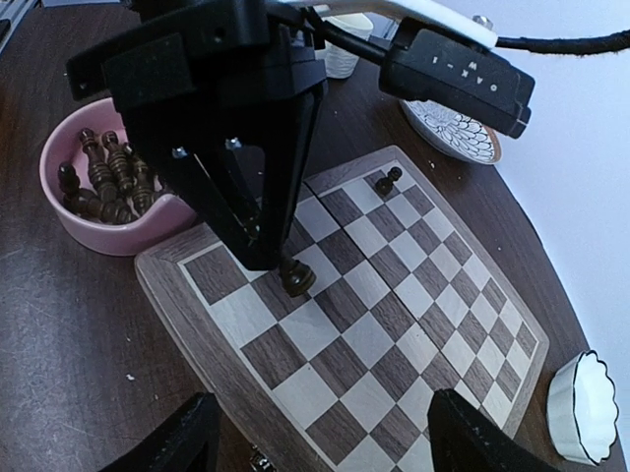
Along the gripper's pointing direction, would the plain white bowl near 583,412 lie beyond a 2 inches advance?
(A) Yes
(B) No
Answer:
(A) Yes
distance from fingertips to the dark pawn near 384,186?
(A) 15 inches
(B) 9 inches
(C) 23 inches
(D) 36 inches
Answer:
(B) 9 inches
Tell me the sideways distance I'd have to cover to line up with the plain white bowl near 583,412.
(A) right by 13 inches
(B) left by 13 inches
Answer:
(A) right by 13 inches
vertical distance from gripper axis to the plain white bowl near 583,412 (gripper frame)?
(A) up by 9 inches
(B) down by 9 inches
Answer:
(B) down by 9 inches
